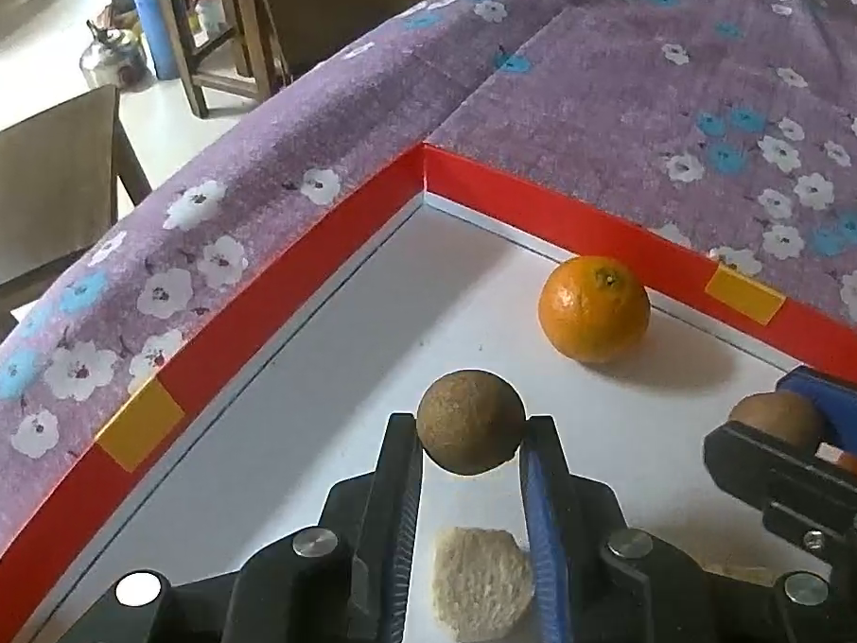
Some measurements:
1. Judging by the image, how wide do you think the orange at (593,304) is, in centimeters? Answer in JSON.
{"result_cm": 3}
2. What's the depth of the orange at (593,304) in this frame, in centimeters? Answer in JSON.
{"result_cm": 16}
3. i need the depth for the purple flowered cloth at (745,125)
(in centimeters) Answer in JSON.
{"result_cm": 27}
